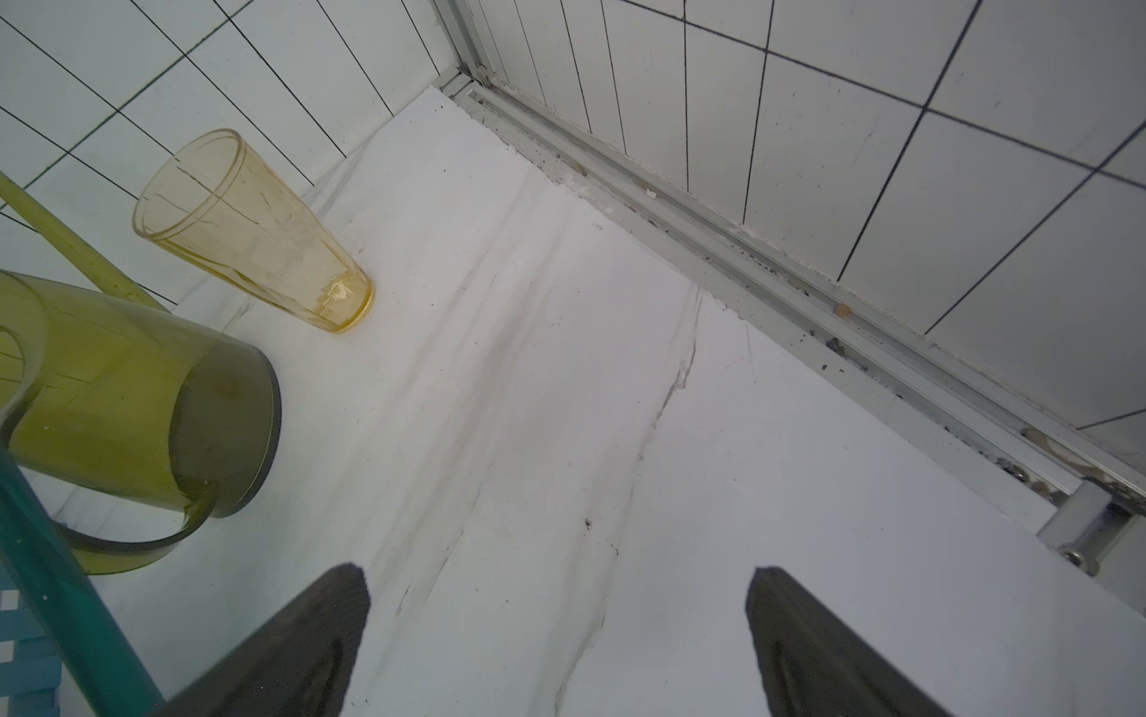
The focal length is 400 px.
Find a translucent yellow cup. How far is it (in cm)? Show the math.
Position in the image: (221, 213)
Opposite edges: (237, 285), (288, 188)
Size in pixels = sqrt((288 - 237)**2 + (285 - 188)**2) = 110 px
Actual size ~ 7.1 cm
Depth = focal length * actual size / size in pixels = 400 * 7.1 / 110 = 25.8 cm
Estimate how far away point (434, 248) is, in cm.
36.7
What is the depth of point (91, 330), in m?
0.248
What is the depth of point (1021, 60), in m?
0.146
